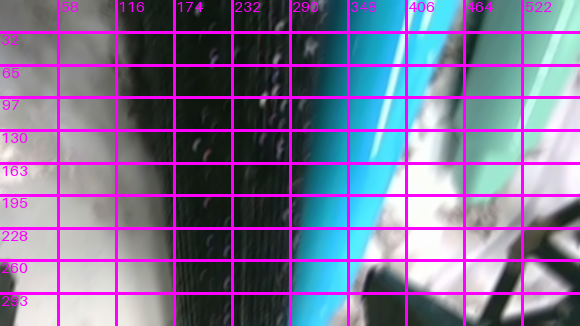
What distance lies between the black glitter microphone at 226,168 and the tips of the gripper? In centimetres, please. 3.0
